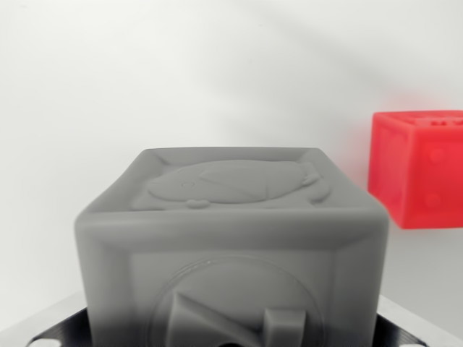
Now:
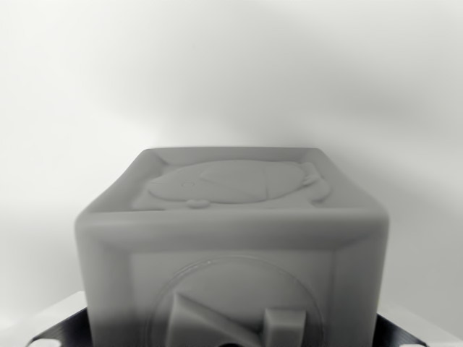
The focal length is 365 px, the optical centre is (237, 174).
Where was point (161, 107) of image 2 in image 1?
[26, 91]
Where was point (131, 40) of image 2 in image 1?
[9, 59]
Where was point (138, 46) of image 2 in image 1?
[13, 62]
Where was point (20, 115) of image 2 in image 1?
out of view
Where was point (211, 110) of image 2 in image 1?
[50, 94]
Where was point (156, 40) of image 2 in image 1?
[21, 59]
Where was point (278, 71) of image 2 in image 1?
[82, 76]
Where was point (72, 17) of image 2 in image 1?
out of view
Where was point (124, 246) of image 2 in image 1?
moved
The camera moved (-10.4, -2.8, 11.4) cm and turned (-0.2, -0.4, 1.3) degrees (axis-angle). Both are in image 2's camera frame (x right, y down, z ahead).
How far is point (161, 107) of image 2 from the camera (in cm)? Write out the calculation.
Same point in image 1: (26, 91)
Lens distortion: small
Corrected for the turn = (26, 91) rotated by (0.2, 0.4, -1.3) degrees = (27, 95)
Disparity in x = 27 - 161 = -134 px
Pixels from centre = 27 - 237 = -210 px
Depth = (focal length * move right - pixels from centre * move ahead) / disparity = (365 * (-10.4) - (-210) * 11.4) / (-134) = (-3796 - (-2394)) / (-134) = -1402 / (-134) = 10.5 cm
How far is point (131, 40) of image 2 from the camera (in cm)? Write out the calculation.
Same point in image 1: (9, 59)
Lens distortion: small
Corrected for the turn = (9, 59) rotated by (0.2, 0.4, -1.3) degrees = (10, 63)
Disparity in x = 10 - 131 = -121 px
Pixels from centre = 10 - 237 = -227 px
Depth = (focal length * move right - pixels from centre * move ahead) / disparity = (365 * (-10.4) - (-227) * 11.4) / (-121) = (-3796 - (-2587.8)) / (-121) = -1208.2 / (-121) = 10.0 cm
